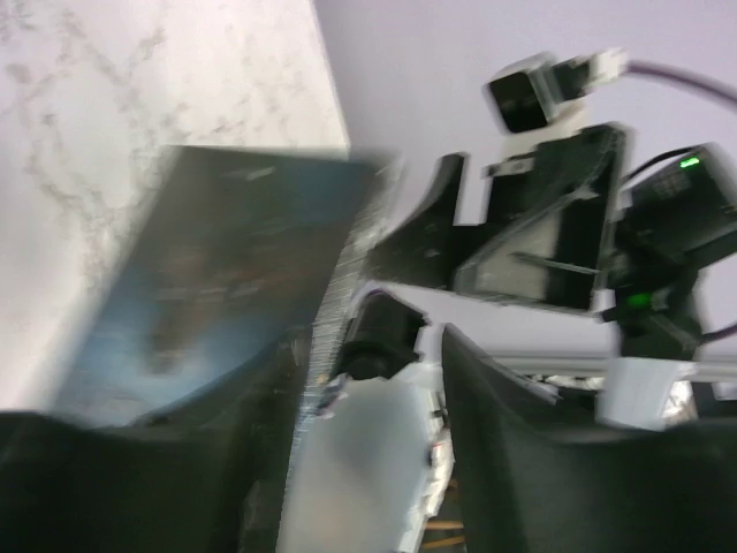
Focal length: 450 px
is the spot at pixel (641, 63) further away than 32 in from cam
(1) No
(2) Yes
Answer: 1
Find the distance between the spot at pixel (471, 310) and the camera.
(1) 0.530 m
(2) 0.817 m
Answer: 2
